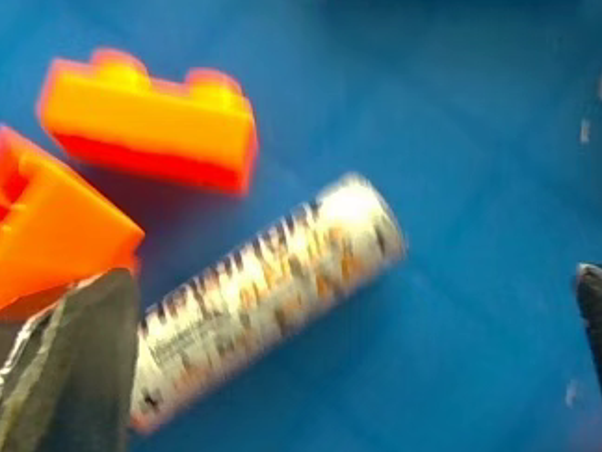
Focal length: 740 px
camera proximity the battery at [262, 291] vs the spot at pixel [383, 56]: battery at [262, 291]
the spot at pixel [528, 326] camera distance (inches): 4.6
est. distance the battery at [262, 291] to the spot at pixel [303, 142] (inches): 1.2
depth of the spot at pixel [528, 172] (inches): 4.8
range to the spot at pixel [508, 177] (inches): 4.8
